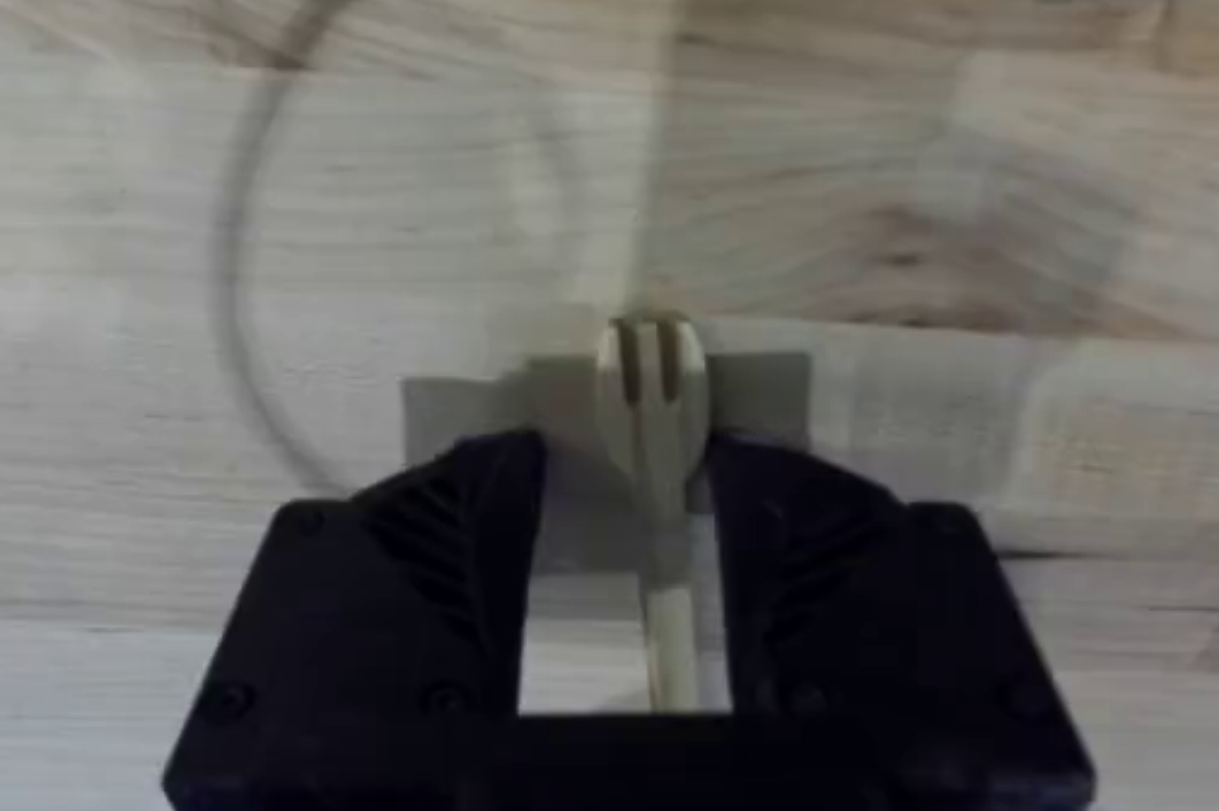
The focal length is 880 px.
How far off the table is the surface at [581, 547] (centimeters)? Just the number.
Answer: 0.0
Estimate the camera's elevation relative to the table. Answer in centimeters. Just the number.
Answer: 18.3
